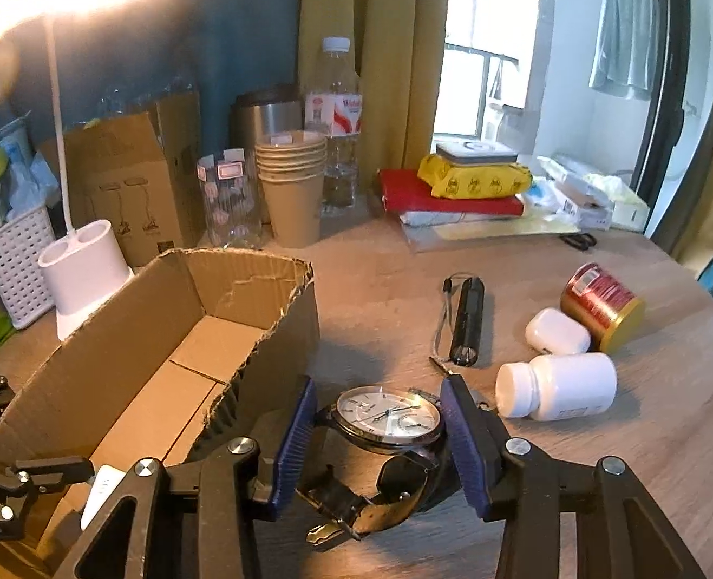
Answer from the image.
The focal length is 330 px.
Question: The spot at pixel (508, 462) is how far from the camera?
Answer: 0.069 meters

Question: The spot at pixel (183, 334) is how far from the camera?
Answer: 0.245 meters

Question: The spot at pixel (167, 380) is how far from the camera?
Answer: 0.211 meters

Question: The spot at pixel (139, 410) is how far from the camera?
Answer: 0.188 meters

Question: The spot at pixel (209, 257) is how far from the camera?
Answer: 0.228 meters

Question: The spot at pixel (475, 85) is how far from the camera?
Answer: 1.826 meters

